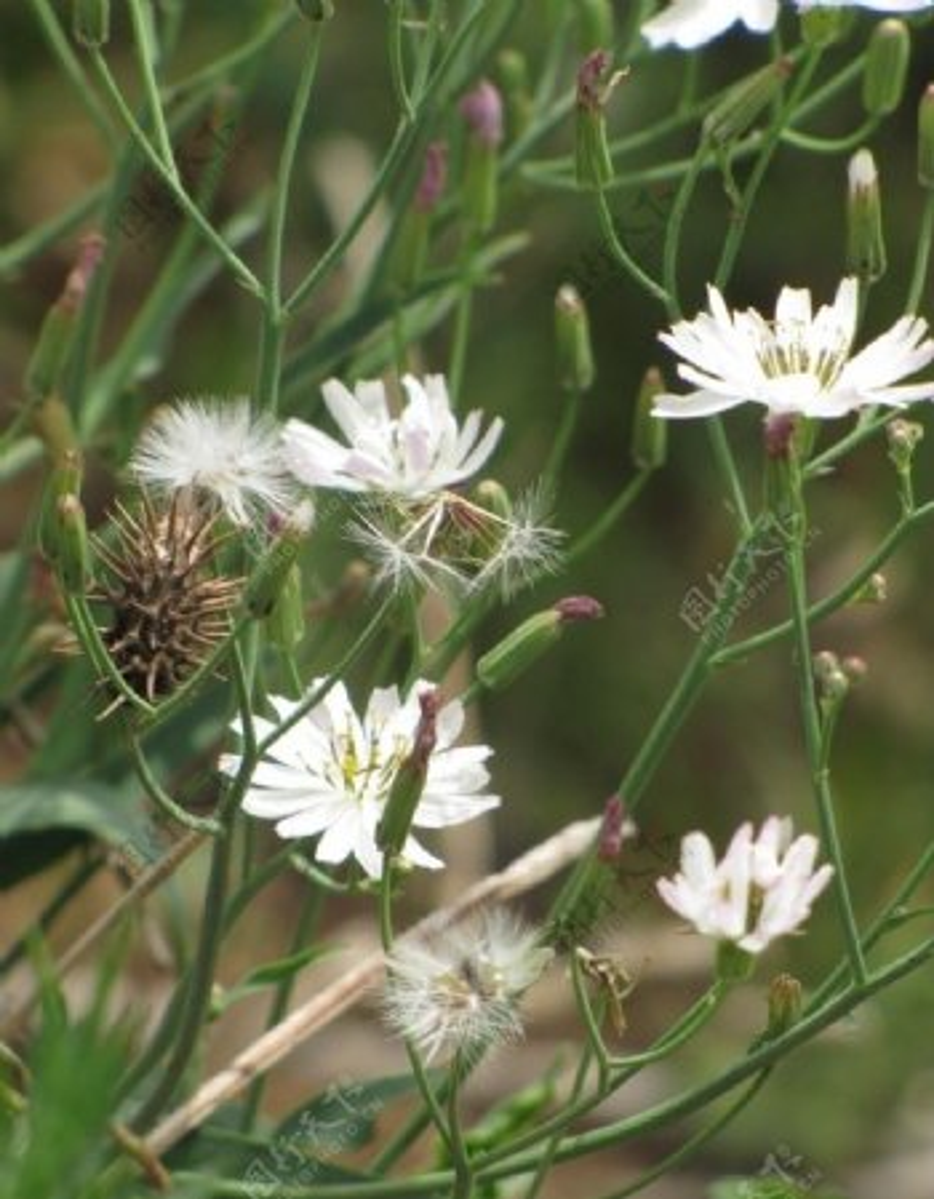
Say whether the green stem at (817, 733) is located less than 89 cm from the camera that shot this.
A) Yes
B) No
A
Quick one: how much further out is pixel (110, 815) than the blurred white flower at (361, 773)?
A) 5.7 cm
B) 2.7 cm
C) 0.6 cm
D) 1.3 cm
A
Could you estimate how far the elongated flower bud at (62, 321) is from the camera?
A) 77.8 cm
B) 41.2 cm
B
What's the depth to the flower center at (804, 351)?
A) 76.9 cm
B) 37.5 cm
B
